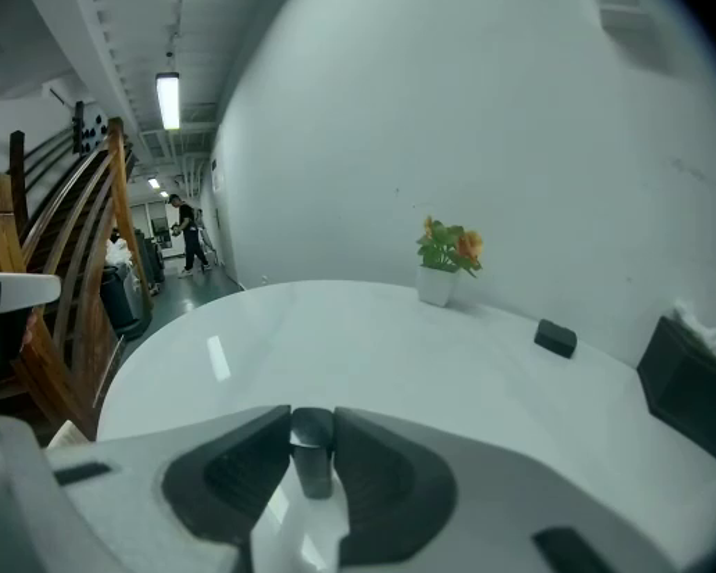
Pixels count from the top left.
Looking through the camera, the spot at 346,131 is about 23.7 inches away.
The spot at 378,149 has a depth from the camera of 21.2 inches.
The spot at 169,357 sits 7.7 inches from the camera.
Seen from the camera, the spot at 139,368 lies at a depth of 6.4 inches.
